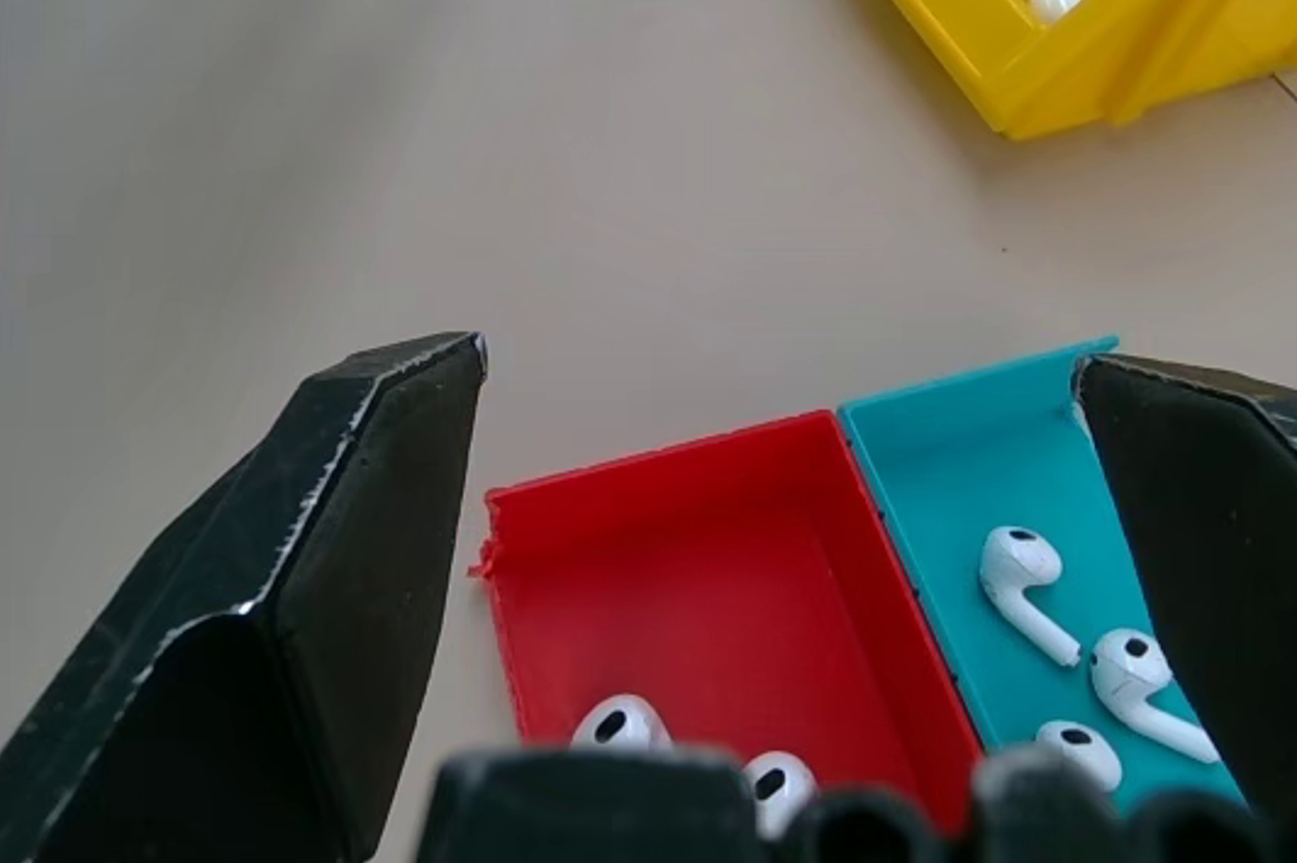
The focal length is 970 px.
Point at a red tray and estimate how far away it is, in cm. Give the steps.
Pixel: (715, 578)
Edges: (514, 710), (919, 611)
Apparent span = √((919 − 514)² + (710 − 611)²) = 417 px
Physical span ≈ 7.6 cm
Depth = focal length × physical span / apparent span = 970 × 7.6 / 417 = 17.7 cm
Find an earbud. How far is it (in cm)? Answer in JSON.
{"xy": [1132, 671], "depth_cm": 18.8}
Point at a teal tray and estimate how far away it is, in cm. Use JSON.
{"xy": [981, 452], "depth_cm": 22.3}
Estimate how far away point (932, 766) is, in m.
0.173
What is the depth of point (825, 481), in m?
0.199
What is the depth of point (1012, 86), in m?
0.264
